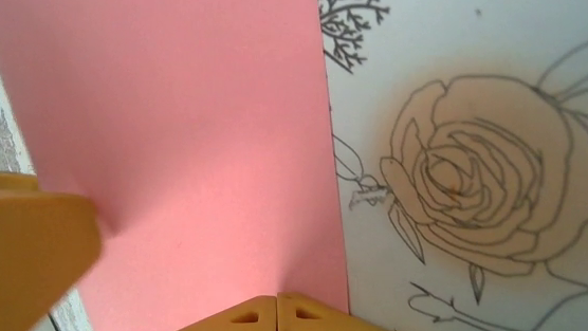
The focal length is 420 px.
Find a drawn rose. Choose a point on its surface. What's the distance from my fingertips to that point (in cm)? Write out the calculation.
Where the fingertips would meet: at (278, 316), depth ≈ 9.4 cm
Drawn rose: at (497, 176), depth ≈ 5.2 cm
Ahead = object depth − fingertip depth = 5.2 − 9.4 = -4.2 cm
Right of the fingertips ≈ 2.7 cm
Down from the fingertips ≈ -3.3 cm
Total distance = √(ahead² + right² + down²) = √((-4.2)² + 2.7² + (-3.3)²) = 6.0 cm
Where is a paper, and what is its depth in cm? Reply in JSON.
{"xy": [466, 19], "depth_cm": 4.9}
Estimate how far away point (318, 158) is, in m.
0.073
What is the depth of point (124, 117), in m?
0.118
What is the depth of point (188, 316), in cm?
12.7
